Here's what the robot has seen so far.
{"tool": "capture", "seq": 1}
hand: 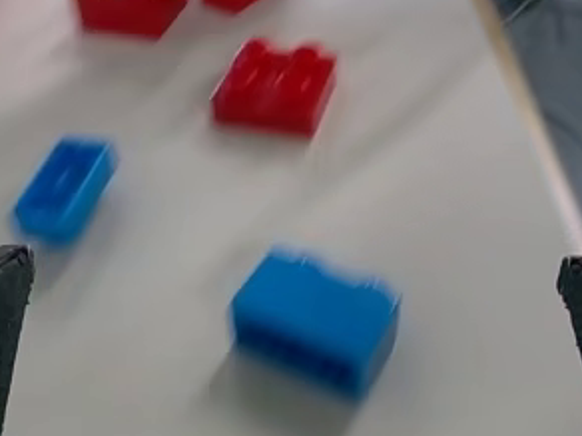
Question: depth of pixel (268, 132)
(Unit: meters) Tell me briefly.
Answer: I'd say 0.230 m.

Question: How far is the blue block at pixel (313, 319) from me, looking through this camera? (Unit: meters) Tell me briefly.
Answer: Close to 0.167 m.

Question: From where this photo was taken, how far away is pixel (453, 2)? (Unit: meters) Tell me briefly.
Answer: Its depth is about 0.276 m.

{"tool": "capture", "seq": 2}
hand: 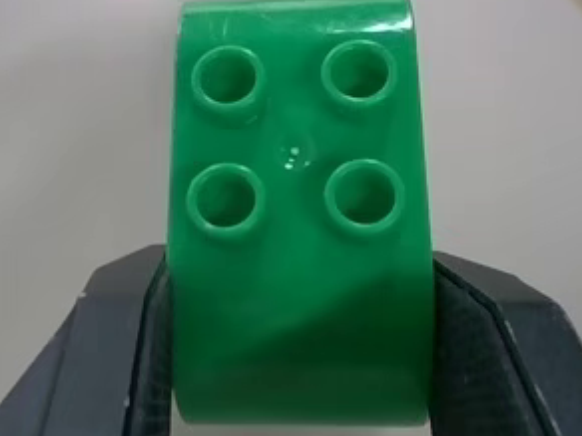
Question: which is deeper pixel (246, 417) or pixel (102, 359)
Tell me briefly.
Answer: Pixel (246, 417) is deeper.

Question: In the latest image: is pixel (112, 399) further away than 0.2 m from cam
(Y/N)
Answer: N

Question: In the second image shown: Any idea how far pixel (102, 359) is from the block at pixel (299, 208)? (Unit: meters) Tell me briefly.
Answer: Looks like 0.030 m.

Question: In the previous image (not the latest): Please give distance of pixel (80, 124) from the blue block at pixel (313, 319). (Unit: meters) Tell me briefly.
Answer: Around 0.113 m.

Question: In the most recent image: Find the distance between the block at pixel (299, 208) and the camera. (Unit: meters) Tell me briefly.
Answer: It's 0.088 m away.

